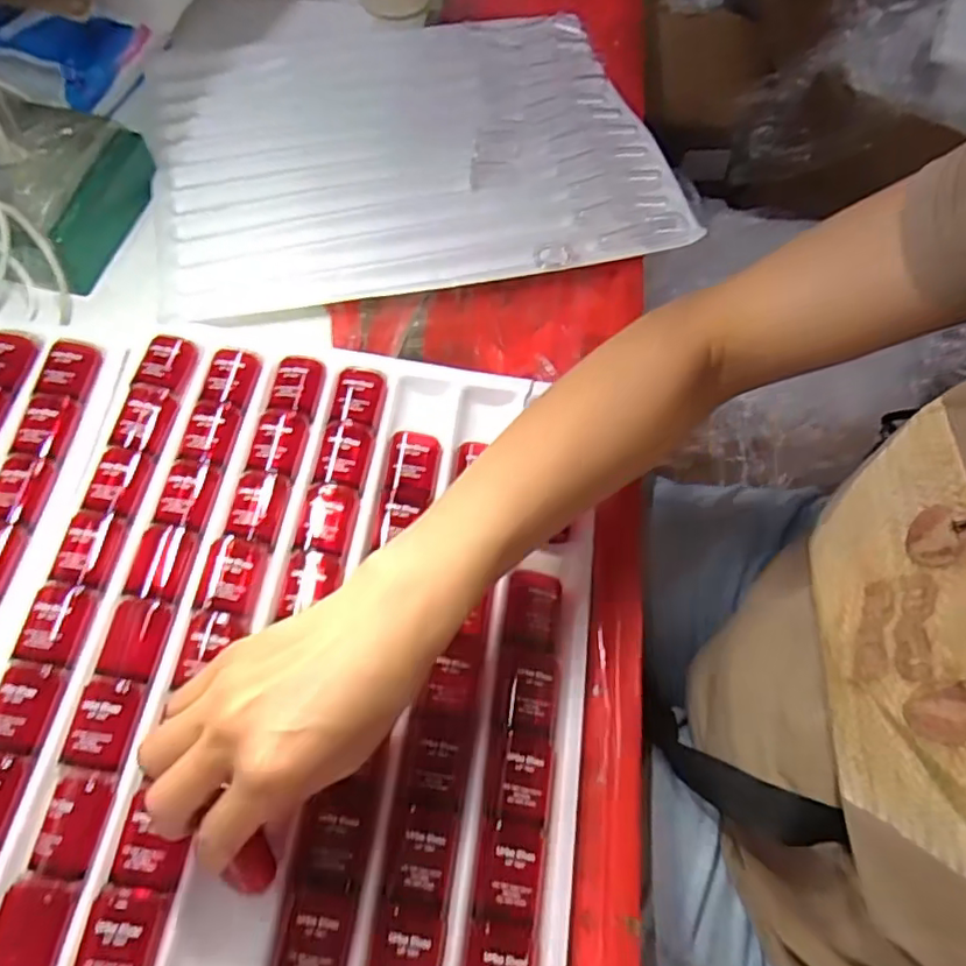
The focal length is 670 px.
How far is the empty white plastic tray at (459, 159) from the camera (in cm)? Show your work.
Edge pixels: (162, 269), (703, 230)
Actual span ≈ 43.3 cm
Span in pixels = √((703 − 162)² + (269 − 230)²) = 542 px
Distance from the camera = focal length × actual span ÷ span in pixels = 670 × 43.3 ÷ 542 = 53.5 cm
